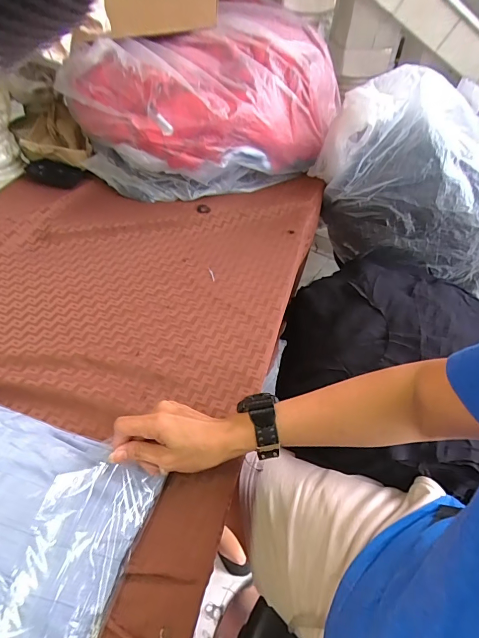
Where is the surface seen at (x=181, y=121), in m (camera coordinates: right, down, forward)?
(-0.097, -0.331, 0.616)

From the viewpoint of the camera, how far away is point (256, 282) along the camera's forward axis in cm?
63.3

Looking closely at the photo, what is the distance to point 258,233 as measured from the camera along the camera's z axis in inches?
27.98

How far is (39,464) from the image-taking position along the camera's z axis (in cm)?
38.8

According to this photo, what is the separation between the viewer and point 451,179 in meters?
0.670

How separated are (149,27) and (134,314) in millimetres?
563

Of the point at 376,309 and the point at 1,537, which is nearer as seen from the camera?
the point at 1,537

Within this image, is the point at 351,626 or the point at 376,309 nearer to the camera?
the point at 351,626

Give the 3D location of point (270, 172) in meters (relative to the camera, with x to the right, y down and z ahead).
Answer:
(0.065, -0.307, 0.770)

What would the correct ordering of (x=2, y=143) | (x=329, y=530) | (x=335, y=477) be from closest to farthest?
(x=329, y=530) → (x=335, y=477) → (x=2, y=143)

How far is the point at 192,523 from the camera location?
384 millimetres

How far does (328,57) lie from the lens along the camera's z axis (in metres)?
0.807

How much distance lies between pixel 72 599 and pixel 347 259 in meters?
0.744

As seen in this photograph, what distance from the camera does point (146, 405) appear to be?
0.471 metres

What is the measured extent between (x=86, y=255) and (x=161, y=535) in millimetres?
483

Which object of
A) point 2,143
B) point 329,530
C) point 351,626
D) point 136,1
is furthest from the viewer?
point 2,143

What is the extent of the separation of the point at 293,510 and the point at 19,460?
32.7 centimetres

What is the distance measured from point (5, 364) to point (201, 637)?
74.8cm

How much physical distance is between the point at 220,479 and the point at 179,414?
94 millimetres

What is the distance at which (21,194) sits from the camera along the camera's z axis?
2.317 feet

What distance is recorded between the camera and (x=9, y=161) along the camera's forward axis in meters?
0.791

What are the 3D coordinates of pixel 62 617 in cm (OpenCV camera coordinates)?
(-15.3, 25.9, 31.5)

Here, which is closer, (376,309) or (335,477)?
(335,477)
